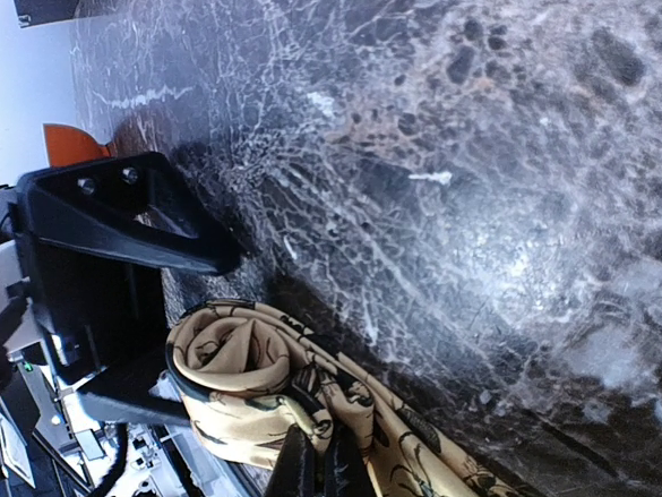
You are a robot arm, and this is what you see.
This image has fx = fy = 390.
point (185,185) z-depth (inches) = 5.5
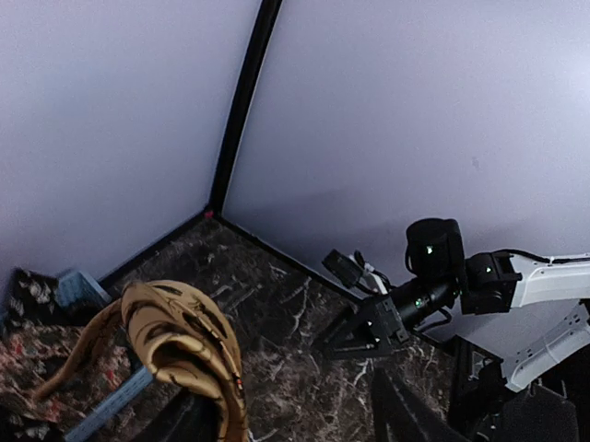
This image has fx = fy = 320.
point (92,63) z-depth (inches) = 12.3
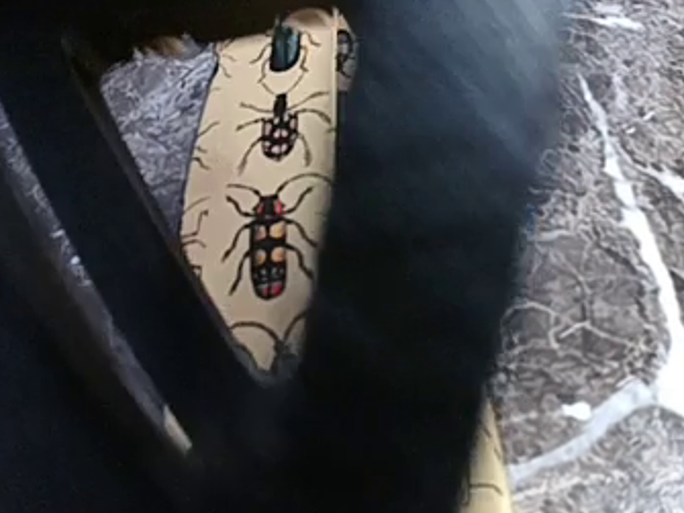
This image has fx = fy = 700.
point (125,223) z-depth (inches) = 3.0
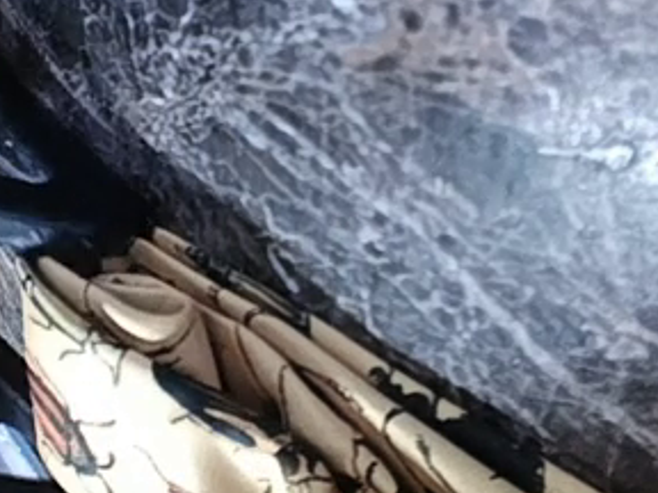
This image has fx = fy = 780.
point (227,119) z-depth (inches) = 3.7
